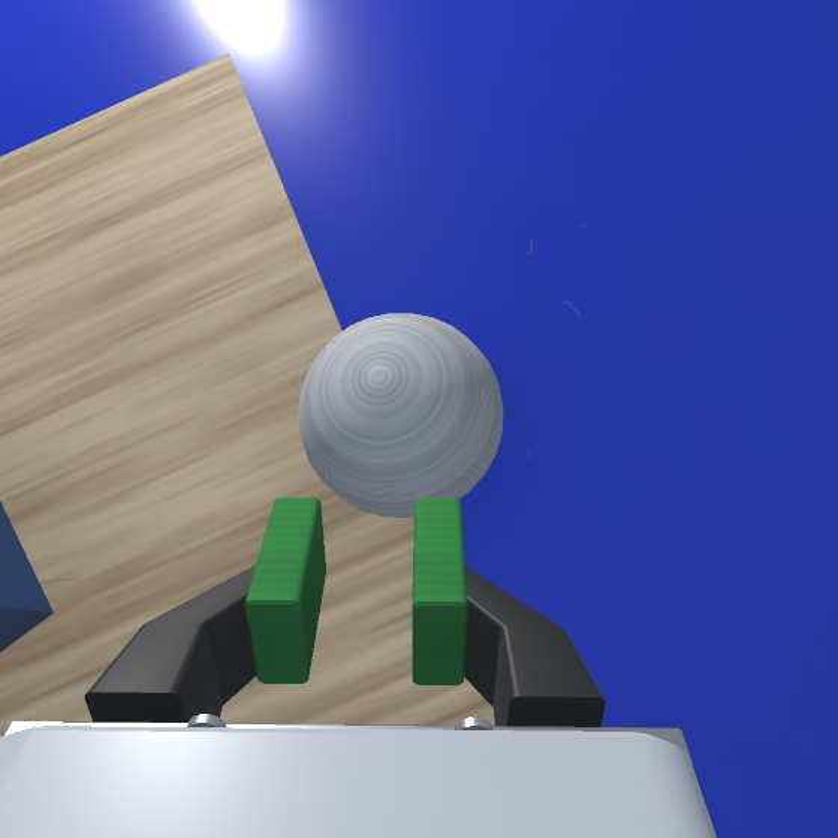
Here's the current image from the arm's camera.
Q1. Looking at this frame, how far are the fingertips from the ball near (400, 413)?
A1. 7.2 centimetres away.

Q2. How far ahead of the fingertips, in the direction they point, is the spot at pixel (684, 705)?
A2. 4.2 centimetres along the approach axis.

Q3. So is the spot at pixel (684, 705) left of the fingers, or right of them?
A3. Right, as far as I can tell.

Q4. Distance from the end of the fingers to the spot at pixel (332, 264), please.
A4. I'd put it at 19.1 centimetres.

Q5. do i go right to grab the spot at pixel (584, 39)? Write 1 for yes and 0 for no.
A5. 1

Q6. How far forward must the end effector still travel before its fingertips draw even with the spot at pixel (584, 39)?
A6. The spot at pixel (584, 39): 25.9 centimetres.

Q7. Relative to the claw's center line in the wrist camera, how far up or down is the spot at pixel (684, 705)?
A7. The spot at pixel (684, 705) is 10.5 centimetres down.

